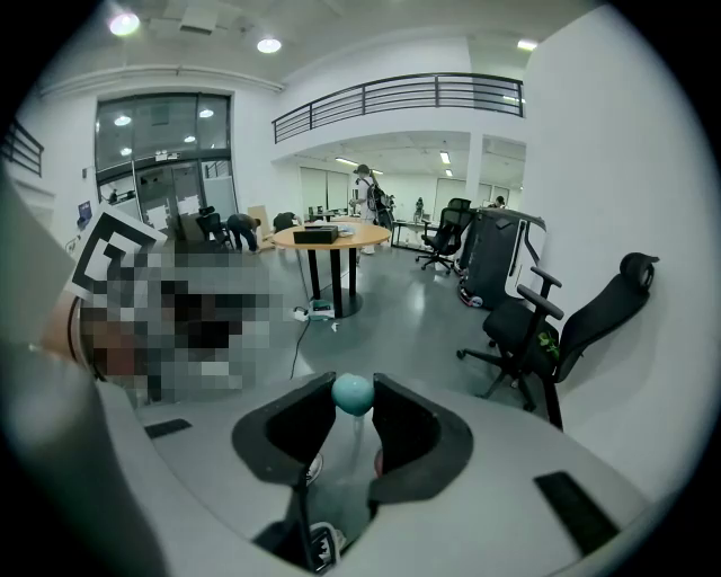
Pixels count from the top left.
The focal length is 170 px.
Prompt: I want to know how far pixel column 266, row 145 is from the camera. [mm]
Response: 3617 millimeters

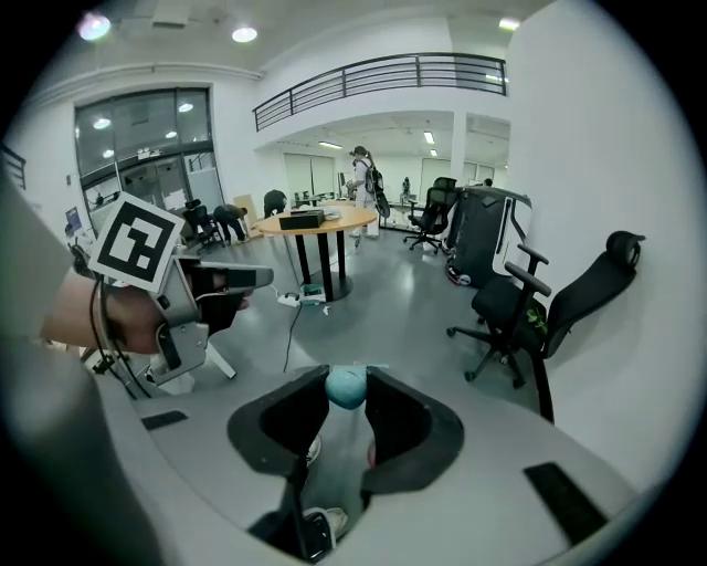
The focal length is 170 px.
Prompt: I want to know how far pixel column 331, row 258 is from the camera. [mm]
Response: 2381 millimeters

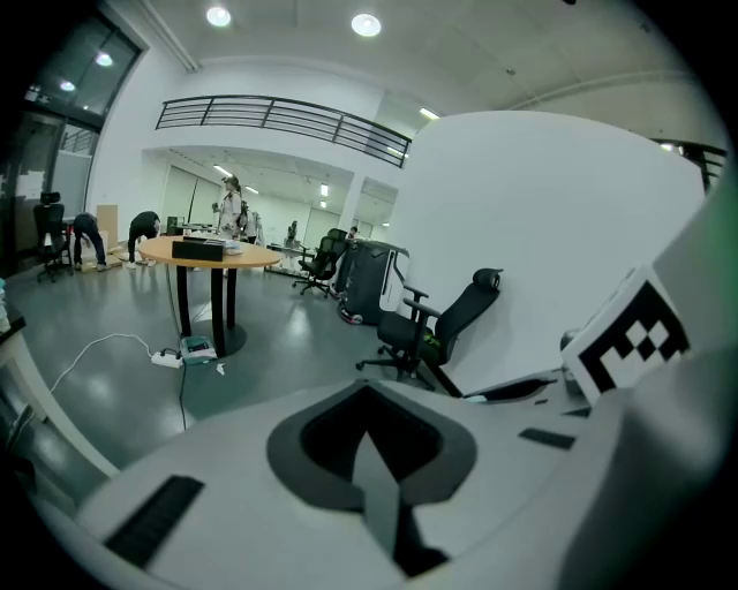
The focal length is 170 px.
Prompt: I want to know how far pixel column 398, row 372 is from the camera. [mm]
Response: 1291 millimeters

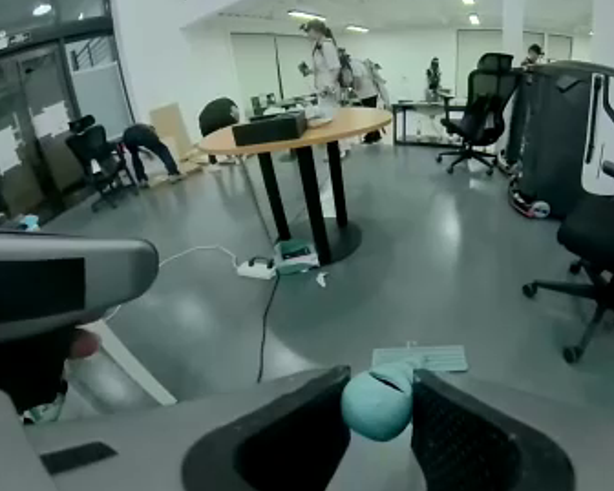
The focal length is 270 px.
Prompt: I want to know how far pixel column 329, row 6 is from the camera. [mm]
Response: 4282 millimeters

